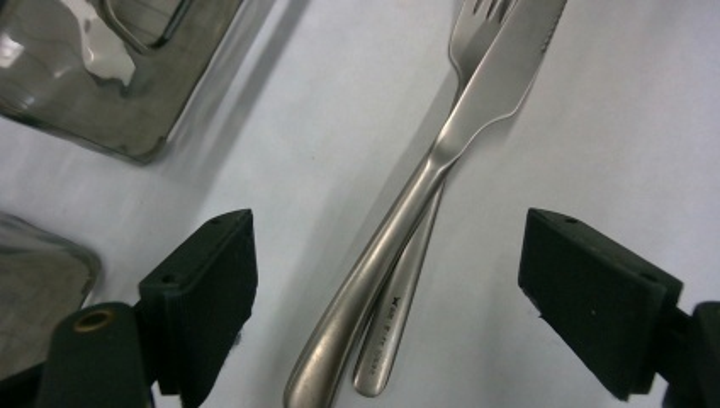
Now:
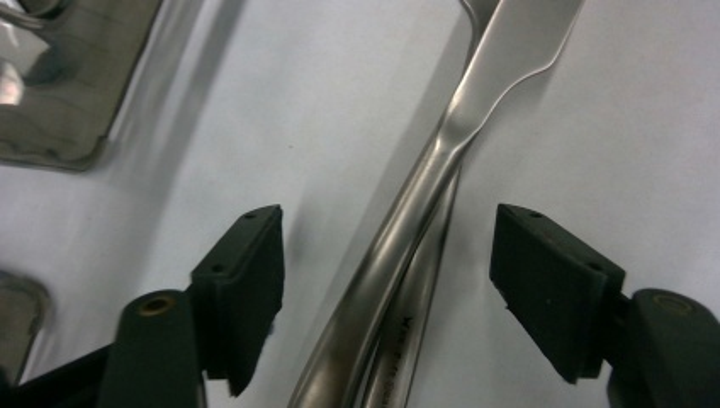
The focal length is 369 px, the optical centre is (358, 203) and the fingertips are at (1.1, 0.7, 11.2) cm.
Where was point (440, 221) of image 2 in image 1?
[426, 224]
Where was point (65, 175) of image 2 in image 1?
[127, 166]
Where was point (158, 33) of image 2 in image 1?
[216, 60]
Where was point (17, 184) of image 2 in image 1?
[86, 170]
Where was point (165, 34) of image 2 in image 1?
[221, 62]
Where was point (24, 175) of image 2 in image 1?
[93, 164]
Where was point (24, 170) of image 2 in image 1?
[95, 160]
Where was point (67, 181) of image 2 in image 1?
[127, 170]
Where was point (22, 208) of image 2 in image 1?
[87, 189]
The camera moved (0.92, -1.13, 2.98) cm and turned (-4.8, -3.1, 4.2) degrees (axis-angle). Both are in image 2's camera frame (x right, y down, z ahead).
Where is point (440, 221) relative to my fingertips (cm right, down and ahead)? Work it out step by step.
Match in image 1: (426, 224)
Lens distortion: small
With the camera's turn undone = (426, 224) rotated by (4.8, 3.1, -4.2) degrees = (447, 187)
Parallax in y = 187 - 221 = -34 px
Pixels from centre = 187 - 203 = -16 px
Depth = (focal length * move down - pixels from centre * move ahead) / parallax = (369 * (-1.13) - (-16) * 2.98) / (-34) = (-416.97 - (-47.68)) / (-34) = -369.29 / (-34) = 10.9 cm
Right of the camera = (x - centre x) * depth / focal length = (440 - 358) * 10.9 / 369 = 2.4 cm
Down from the camera = (y - centre y) * depth / focal length = (221 - 203) * 10.9 / 369 = 0.5 cm
From the fingertips = (right, down, depth) - fingertips = (2.4, 0.5, 10.9) - (1.1, 0.7, 11.2) = (1.3, -0.2, -0.3) cm
Would the fingertips close on that exact spot? yes
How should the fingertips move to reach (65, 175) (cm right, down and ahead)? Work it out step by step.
Match in image 1: (127, 166)
Lens distortion: small
With the camera's turn undone = (127, 166) rotated by (4.8, 3.1, -4.2) degrees = (149, 152)
Parallax in x = 149 - 65 = 84 px
Pixels from centre = 149 - 358 = -209 px
Depth = (focal length * move right - pixels from centre * move ahead) / parallax = (369 * 0.92 - (-209) * 2.98) / 84 = (339.48 - (-622.82)) / 84 = 962.3 / 84 = 11.5 cm
Right of the camera = (x - centre x) * depth / focal length = (65 - 358) * 11.5 / 369 = -9.1 cm
Down from the camera = (y - centre y) * depth / focal length = (175 - 203) * 11.5 / 369 = -0.9 cm
From the fingertips = (right, down, depth) - fingertips = (-9.1, -0.9, 11.5) - (1.1, 0.7, 11.2) = (-10.2, -1.6, 0.3) cm
Would the fingertips close on that exact spot? no
